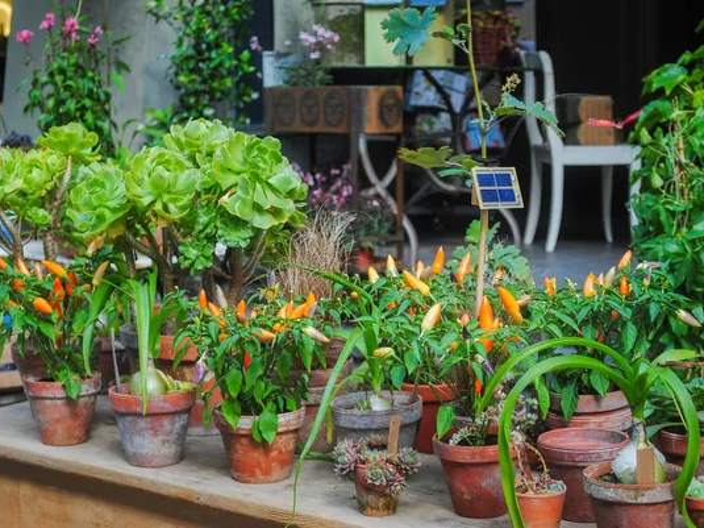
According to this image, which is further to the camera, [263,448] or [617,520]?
[263,448]

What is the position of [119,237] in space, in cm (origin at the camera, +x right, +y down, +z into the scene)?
(-59, -7, 306)

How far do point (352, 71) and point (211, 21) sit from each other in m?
1.26

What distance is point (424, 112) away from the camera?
758cm

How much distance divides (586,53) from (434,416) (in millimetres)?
7513

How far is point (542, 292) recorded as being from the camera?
283 cm

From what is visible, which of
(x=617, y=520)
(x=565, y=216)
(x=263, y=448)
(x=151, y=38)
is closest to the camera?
(x=617, y=520)

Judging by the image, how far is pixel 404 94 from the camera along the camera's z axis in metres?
7.52

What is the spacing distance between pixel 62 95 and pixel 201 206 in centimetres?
318

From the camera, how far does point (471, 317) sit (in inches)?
108

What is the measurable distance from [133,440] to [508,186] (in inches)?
41.3

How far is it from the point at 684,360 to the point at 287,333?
2.86 ft

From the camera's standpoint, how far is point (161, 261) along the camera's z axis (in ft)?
10.2

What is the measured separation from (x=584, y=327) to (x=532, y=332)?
0.42ft

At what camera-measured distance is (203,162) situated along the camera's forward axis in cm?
297

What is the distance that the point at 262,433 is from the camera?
8.57 feet

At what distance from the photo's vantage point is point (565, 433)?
98.1 inches

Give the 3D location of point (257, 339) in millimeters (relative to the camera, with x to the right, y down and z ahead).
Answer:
(-205, 163, 2619)

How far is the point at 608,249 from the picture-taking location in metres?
7.20

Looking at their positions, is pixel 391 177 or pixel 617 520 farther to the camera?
pixel 391 177

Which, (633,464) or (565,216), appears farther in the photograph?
(565,216)

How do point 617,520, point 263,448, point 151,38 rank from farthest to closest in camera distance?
point 151,38 → point 263,448 → point 617,520

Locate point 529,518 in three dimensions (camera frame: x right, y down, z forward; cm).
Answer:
(33, 48, 227)
